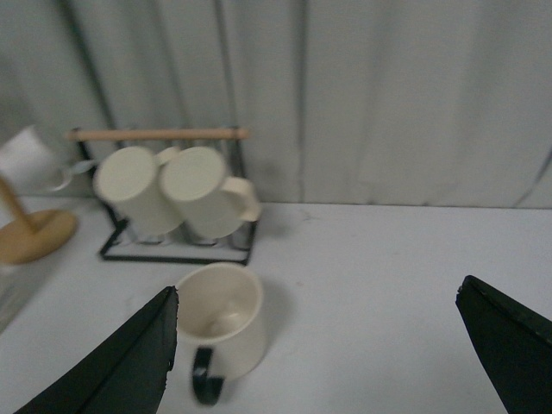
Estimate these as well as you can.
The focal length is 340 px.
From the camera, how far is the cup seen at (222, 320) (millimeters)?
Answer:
~418 mm
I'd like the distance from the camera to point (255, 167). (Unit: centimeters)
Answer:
~54.0 cm
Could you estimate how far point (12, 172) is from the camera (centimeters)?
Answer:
~46.6 cm
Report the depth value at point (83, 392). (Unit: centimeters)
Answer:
~6.2 cm
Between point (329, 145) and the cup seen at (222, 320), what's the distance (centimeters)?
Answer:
~27.6 cm
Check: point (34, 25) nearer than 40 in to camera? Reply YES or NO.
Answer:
YES
